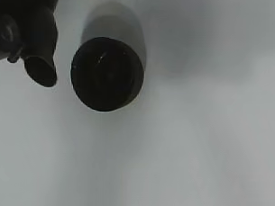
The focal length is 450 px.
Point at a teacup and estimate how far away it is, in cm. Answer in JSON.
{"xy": [108, 75], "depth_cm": 32.4}
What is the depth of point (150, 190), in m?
0.343
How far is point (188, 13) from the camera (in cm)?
31.5
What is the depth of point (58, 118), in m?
0.356
